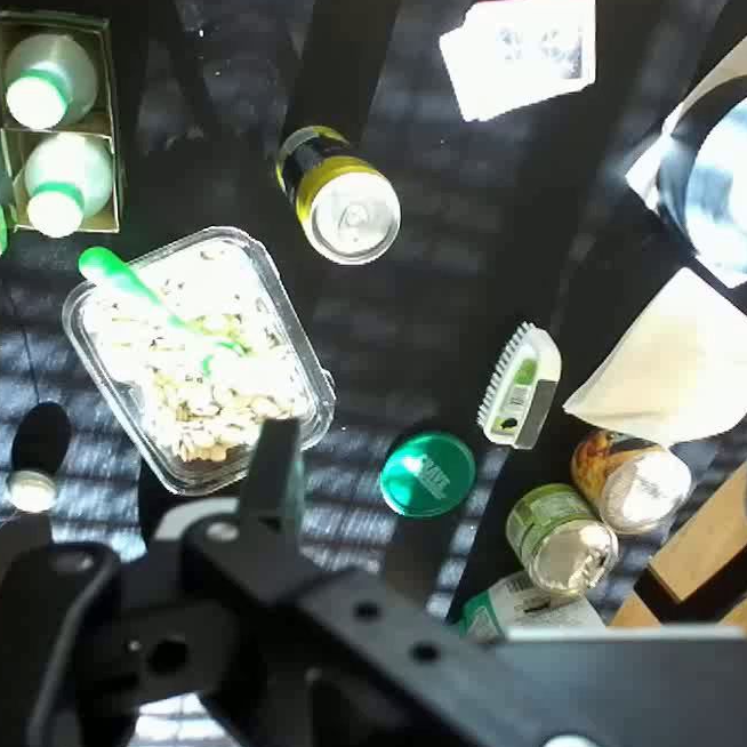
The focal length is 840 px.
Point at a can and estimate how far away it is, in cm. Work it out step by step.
Position in the image: (339, 192)
Opposite edges: (297, 214), (378, 172)
Size in pixels = sqrt((378 - 297)^2 + (214 - 172)^2) = 91 px
Actual size: about 5.3 cm
Depth = focal length * actual size / size in pixels = 840 * 5.3 / 91 = 48.9 cm
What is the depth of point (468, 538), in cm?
78.9
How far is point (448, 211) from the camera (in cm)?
65.7
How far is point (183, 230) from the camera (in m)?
0.618
